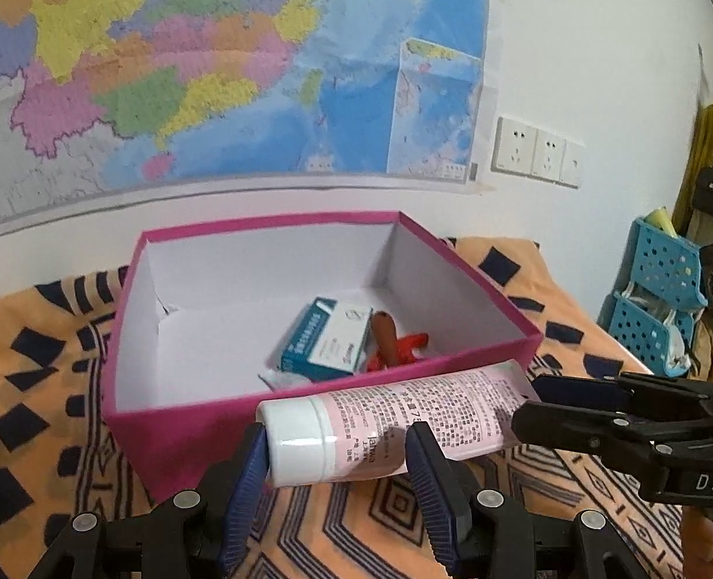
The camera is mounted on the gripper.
> Would the spot at pixel x=380, y=565 be more than 100 mm from the camera in this shot? Yes or no?
Yes
> Would the spot at pixel x=643, y=272 be more than 2000 mm from the camera in this shot? Yes or no?
No
> Would the spot at pixel x=532, y=393 be more than 100 mm from the camera in this shot? Yes or no?
Yes
> Would the spot at pixel x=184, y=323 be more than 800 mm from the camera in this shot? Yes or no?
No
> Would the spot at pixel x=139, y=103 be more than 500 mm from the camera in this shot? Yes or no?
No
